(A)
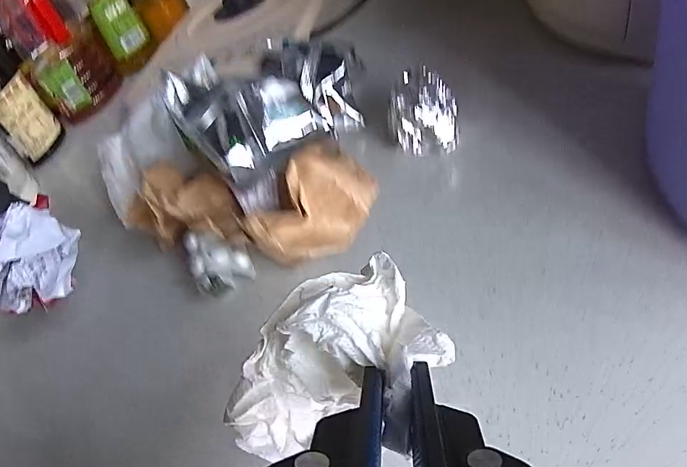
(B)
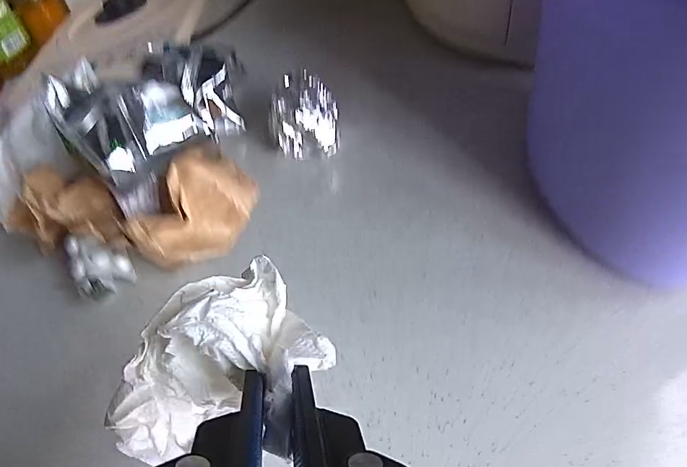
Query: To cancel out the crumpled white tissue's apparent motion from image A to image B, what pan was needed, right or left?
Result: left
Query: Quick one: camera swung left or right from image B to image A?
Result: left
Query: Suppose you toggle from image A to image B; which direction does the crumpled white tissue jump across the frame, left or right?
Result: left
